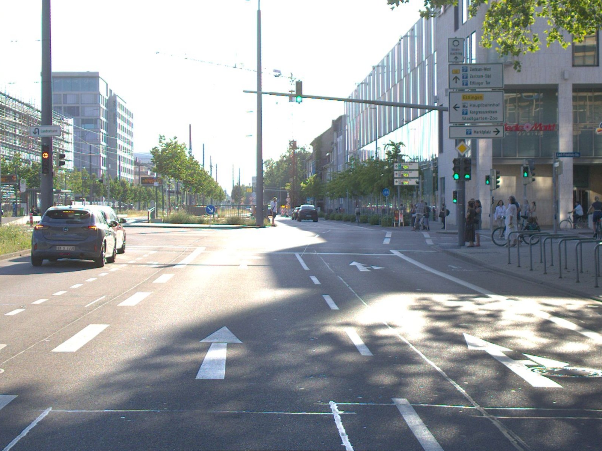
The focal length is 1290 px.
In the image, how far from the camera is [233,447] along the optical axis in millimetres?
8311

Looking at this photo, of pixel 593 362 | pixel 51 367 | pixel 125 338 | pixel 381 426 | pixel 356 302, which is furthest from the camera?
pixel 356 302

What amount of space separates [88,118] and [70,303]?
29043 mm

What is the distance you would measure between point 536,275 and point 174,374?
19569 mm

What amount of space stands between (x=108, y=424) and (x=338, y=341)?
6.12m

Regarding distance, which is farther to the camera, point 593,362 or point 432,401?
point 593,362

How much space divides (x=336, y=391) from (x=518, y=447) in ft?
8.68

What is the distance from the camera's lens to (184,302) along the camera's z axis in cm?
2017

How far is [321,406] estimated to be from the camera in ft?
33.0

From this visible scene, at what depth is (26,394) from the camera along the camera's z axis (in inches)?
410

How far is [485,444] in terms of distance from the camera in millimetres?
8530

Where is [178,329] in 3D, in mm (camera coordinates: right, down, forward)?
(-1528, 1282, 16031)

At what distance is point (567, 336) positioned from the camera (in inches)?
656

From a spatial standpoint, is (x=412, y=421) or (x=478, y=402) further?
(x=478, y=402)

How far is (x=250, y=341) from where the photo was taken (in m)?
14.7

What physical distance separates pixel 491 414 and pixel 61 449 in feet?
11.2

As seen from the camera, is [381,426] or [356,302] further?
[356,302]

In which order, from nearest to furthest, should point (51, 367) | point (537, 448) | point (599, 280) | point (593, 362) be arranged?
point (537, 448), point (51, 367), point (593, 362), point (599, 280)

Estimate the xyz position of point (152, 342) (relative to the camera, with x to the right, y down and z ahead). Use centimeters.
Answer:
(-168, 131, 1448)

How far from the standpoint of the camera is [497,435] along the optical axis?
895 cm

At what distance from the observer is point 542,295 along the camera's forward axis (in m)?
24.0

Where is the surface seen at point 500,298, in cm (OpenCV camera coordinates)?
(350, 128, 2275)

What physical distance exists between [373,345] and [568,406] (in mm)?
4406
